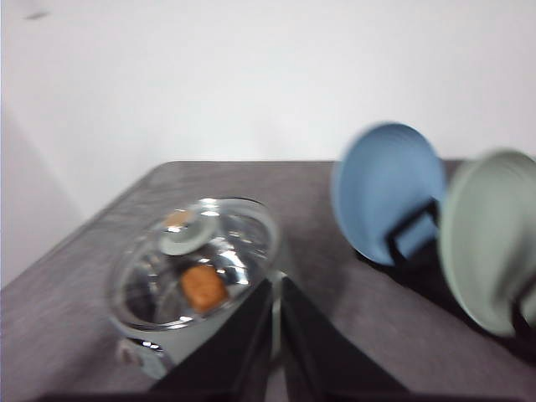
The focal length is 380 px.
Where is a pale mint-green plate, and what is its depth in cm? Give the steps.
Position in the image: (488, 218)
Endpoints: (487, 154), (487, 330)
Apparent size = 330 − 154 = 176 px
True size ≈ 18.7 cm
Depth = focal length × true size ÷ apparent size = 380 × 18.7 ÷ 176 = 40.4 cm
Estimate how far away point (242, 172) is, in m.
0.961
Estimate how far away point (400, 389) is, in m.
0.068
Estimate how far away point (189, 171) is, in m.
1.063
